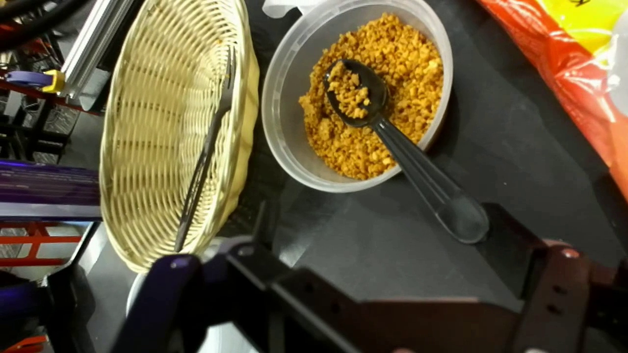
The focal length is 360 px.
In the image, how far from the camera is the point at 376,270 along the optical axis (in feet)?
0.743

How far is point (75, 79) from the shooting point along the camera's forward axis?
0.479m

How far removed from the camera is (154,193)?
1.057 feet

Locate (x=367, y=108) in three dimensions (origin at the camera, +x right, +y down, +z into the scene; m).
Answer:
(0.033, -0.042, 0.224)

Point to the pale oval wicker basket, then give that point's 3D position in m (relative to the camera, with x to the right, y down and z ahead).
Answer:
(154, 127), at (-0.146, -0.045, 0.328)

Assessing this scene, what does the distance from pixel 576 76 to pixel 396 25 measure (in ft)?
0.337

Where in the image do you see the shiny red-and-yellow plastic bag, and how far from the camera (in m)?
(573, 63), 0.146 m

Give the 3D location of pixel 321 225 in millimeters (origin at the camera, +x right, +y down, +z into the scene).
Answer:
(5, 35, 252)

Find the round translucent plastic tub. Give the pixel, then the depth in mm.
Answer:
(290,113), 251 mm

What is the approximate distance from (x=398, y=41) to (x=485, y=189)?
0.333 feet

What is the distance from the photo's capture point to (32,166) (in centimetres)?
27.7

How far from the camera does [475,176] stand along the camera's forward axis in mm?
200

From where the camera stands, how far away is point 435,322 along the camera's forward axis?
0.087 metres

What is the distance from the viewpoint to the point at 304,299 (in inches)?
3.36

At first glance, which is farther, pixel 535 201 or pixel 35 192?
pixel 35 192

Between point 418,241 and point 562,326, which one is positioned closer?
point 562,326

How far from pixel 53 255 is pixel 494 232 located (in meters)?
2.423

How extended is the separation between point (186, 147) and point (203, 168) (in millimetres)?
67

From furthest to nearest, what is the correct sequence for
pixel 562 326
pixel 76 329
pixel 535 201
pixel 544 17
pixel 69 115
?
pixel 69 115
pixel 76 329
pixel 535 201
pixel 544 17
pixel 562 326

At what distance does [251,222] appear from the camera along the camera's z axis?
0.944 feet

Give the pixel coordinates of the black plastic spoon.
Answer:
(417, 163)
